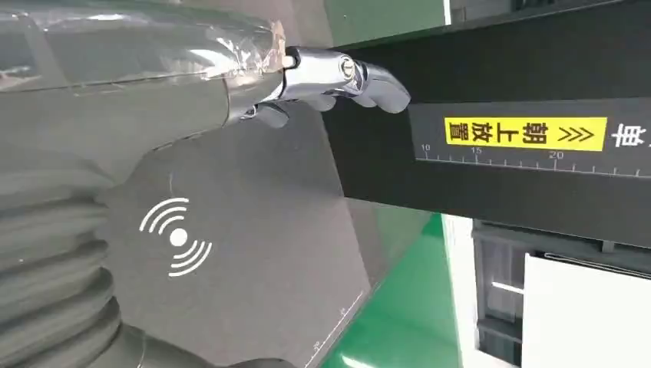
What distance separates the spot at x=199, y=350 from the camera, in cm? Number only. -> 23.6
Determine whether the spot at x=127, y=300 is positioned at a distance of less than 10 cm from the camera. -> no
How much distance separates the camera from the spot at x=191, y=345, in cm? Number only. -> 23.1
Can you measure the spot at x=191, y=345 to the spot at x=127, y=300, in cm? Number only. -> 6.0
